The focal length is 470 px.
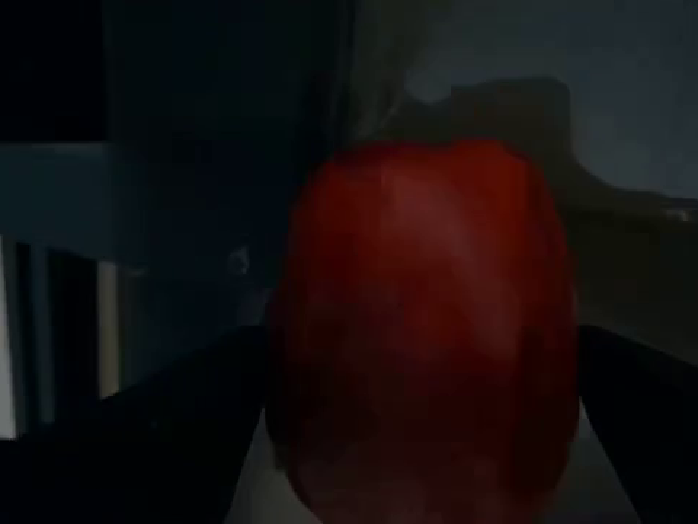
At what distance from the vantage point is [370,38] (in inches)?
5.17

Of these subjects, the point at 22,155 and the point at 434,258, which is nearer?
the point at 434,258

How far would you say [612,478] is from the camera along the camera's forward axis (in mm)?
142

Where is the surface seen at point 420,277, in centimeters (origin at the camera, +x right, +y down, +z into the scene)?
(1.3, 0.3, 8.6)

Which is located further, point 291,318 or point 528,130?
point 528,130

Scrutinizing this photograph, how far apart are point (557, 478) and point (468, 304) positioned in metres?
0.047

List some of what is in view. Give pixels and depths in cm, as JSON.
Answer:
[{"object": "red apple", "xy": [423, 334], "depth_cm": 8.7}]

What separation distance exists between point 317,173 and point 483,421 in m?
0.059

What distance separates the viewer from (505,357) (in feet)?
0.280

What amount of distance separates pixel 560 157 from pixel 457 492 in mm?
89

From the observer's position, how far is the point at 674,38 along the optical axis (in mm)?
109

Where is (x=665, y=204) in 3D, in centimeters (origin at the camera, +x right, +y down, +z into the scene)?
(8.4, -1.5, 11.9)

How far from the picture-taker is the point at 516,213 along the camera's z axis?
0.086m

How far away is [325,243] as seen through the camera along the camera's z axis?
9.2cm

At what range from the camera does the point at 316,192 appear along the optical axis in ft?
0.310

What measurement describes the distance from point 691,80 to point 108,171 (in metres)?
0.149

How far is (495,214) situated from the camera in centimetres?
8.5
